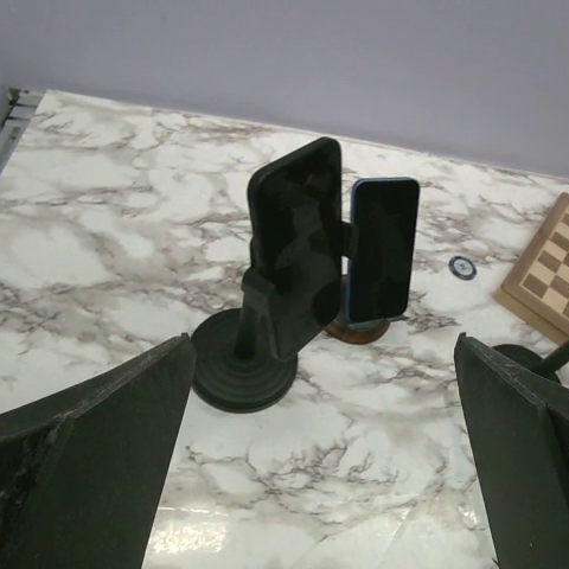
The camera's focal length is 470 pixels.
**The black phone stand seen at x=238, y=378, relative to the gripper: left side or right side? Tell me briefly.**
Hmm, left.

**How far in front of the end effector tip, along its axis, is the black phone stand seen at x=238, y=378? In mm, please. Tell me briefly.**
139 mm along the approach axis.

